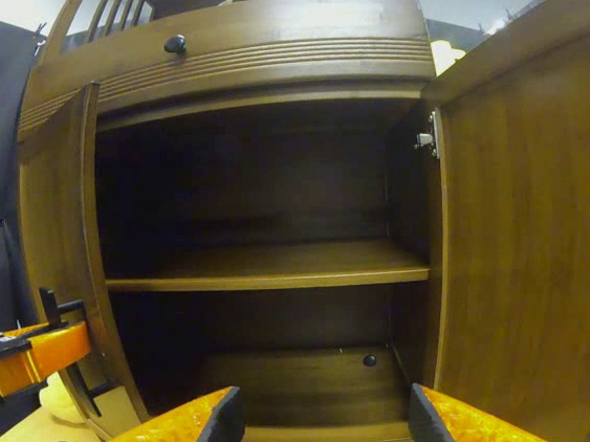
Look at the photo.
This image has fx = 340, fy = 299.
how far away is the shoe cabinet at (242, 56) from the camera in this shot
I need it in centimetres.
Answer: about 32.0 centimetres
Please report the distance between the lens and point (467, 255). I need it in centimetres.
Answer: about 26.0 centimetres
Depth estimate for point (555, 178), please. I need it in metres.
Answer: about 0.145 metres
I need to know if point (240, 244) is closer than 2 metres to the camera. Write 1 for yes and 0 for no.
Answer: 1
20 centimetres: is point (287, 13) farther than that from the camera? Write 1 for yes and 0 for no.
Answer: 1
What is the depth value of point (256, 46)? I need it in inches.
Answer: about 12.6 inches
